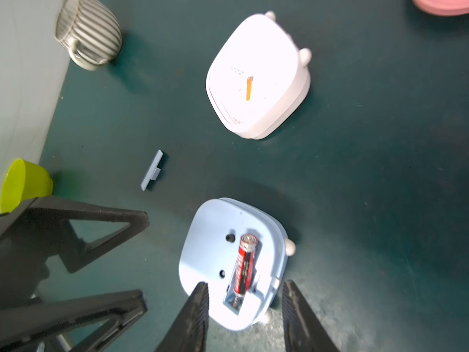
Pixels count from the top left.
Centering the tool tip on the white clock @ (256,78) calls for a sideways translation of 0.6 inches to the right.
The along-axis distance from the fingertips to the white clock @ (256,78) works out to 6.0 inches.
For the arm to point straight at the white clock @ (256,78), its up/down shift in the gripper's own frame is 3.2 inches up.
